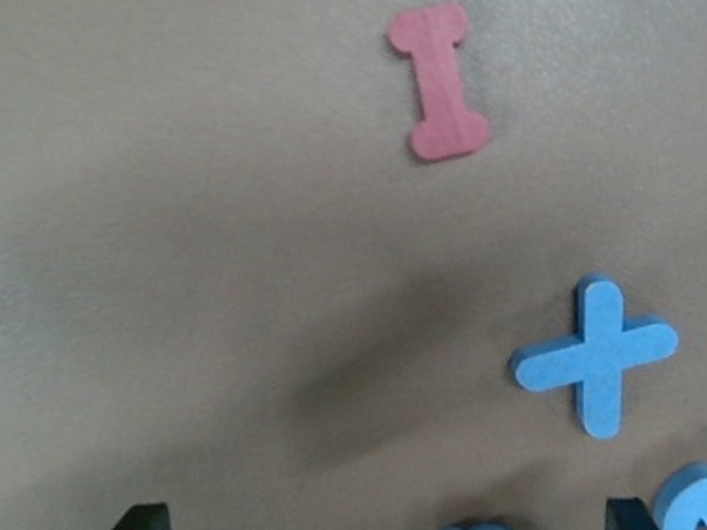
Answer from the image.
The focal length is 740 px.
Query: I'd like the distance from the camera to the surface at (567,147). Measure in mm. Roughly is fine.
Result: The depth is 162 mm.
Query: What's the length of the vector from the surface at (398,160) to the surface at (538,477) (mm)? Roughly is fine.
Result: It's about 85 mm.
Query: What's the range from the camera to the surface at (407,14) (mm)? Roughly is fine.
Result: Approximately 154 mm.
Query: What's the z-distance of the surface at (538,477) from the camera (mm)? Roughly is fine.
Result: Roughly 179 mm.
Query: Depth of the surface at (584,416) from the viewer (mm)? Roughly is fine.
Result: Around 168 mm.
Query: What depth would a depth sensor at the camera report for the surface at (398,160) (mm)? Roughly is fine.
Result: Roughly 166 mm from the viewpoint.
